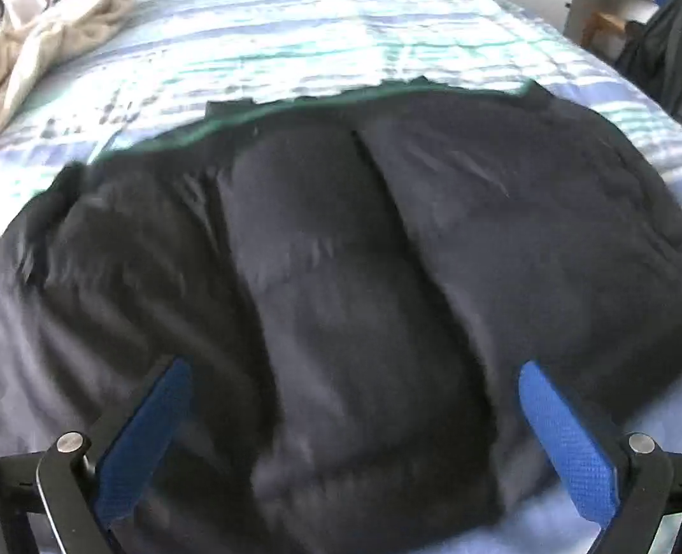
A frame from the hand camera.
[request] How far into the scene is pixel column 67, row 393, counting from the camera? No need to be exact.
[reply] 15 centimeters
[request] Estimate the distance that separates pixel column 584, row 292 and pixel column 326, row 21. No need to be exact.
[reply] 62 centimeters
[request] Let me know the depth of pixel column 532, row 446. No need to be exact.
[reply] 15 centimeters
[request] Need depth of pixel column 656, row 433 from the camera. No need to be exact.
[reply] 16 centimeters
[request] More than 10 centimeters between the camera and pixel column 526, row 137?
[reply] yes
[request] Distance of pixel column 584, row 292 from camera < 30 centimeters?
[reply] yes
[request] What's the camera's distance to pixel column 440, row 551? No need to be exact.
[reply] 16 centimeters
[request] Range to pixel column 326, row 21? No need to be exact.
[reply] 58 centimeters
